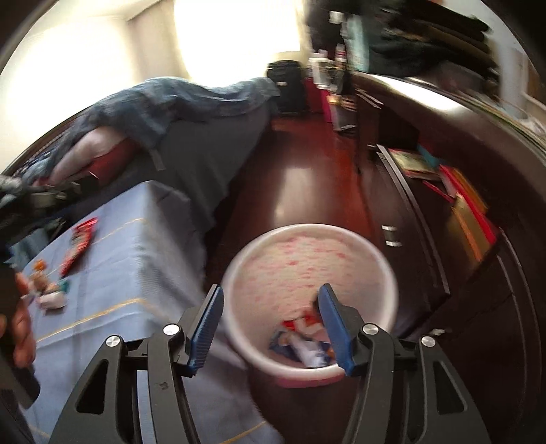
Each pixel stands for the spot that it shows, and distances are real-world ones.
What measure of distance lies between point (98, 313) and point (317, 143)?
1.763 m

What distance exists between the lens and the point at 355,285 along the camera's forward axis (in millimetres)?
335

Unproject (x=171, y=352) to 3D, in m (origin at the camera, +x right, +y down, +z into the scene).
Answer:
(-0.036, 0.043, 0.062)

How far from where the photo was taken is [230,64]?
205.8cm

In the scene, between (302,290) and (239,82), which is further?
(239,82)

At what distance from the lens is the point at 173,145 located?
56.7 centimetres

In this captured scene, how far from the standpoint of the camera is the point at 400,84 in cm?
33.4

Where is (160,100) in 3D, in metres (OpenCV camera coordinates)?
(-0.314, -0.387, 0.449)

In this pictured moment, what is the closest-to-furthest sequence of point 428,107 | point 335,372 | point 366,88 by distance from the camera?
point 335,372
point 428,107
point 366,88

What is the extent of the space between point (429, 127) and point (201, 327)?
45.1 centimetres

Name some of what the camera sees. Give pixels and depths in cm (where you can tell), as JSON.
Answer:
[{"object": "round pink-and-white bin", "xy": [307, 230], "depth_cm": 32.1}, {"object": "grey-covered sofa", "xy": [205, 154], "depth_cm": 76.2}, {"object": "red wrapper", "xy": [82, 239]}, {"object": "light blue cloth", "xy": [119, 273], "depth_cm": 20.3}, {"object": "dark cabinet", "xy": [427, 239], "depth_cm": 33.9}]

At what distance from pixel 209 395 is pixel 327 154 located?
60.95 inches

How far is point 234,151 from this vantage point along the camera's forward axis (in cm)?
103.1

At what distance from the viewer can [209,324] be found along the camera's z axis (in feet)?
0.291

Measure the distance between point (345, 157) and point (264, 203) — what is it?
736 mm

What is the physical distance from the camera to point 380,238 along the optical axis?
716mm

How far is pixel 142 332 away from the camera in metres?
0.152

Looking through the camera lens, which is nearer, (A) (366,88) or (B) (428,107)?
(B) (428,107)
